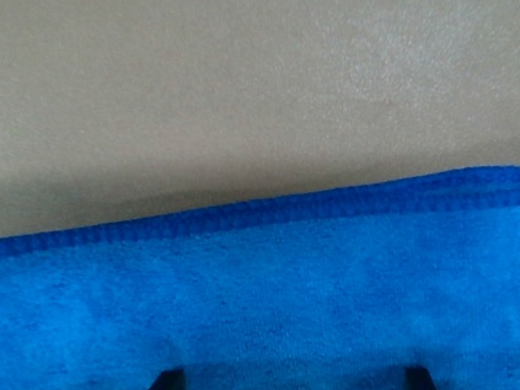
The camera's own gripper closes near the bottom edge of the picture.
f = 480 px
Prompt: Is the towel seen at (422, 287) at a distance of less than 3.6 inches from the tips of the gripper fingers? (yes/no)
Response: Yes

